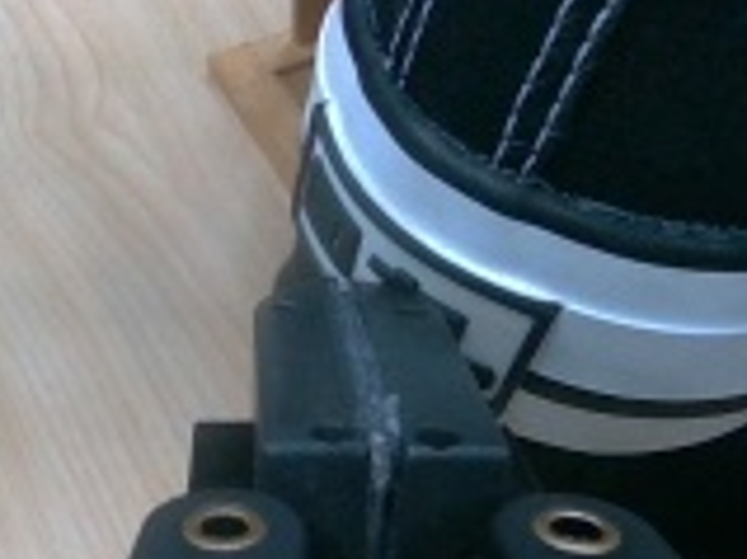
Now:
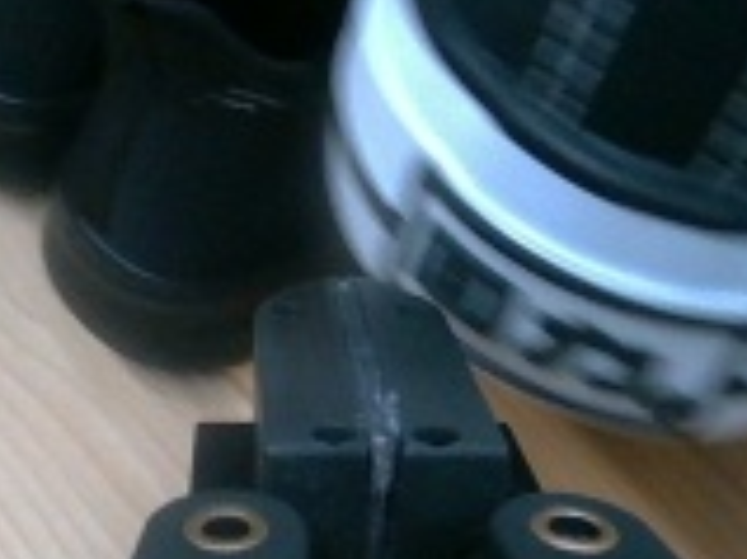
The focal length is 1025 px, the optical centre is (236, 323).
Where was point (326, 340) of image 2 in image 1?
on the gripper
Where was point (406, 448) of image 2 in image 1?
on the gripper
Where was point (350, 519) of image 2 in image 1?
on the gripper
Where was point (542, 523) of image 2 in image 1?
on the gripper
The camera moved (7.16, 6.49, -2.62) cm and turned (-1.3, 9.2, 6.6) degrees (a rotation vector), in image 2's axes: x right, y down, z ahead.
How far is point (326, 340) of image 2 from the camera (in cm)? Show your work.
Same point in image 1: it moves with the camera, so can't triangulate
Depth: about 10.1 cm
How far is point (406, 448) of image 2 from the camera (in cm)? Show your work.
Same point in image 1: it moves with the camera, so can't triangulate
Depth: about 8.1 cm
